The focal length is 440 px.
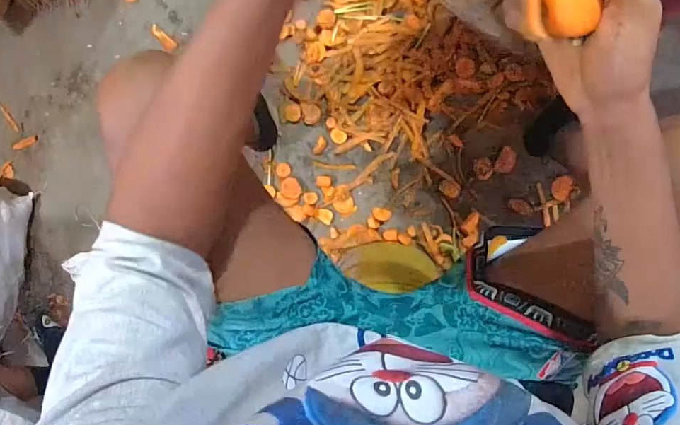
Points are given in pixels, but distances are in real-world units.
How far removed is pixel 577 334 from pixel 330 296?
0.260 metres

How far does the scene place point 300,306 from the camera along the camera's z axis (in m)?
0.437

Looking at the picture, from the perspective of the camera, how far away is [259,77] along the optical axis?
26.4 centimetres

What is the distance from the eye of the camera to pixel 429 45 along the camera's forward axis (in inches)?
30.29

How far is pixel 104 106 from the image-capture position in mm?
310

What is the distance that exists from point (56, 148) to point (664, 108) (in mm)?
1443

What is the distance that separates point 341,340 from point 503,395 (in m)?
0.168

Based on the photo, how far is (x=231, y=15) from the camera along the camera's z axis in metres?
0.220

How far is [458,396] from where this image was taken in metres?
0.266

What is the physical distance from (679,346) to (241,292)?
1.264ft

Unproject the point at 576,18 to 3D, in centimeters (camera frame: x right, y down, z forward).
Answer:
(12.5, -10.1, 18.9)

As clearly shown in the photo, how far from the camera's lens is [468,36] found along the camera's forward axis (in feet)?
2.491

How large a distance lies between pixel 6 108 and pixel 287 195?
2.755ft

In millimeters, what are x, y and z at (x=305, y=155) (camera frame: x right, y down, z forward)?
(-69, -112, 855)

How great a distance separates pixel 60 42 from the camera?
829 mm

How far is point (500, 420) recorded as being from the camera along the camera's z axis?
0.252 m

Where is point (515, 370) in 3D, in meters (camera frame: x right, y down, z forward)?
(0.177, 0.170, 0.407)
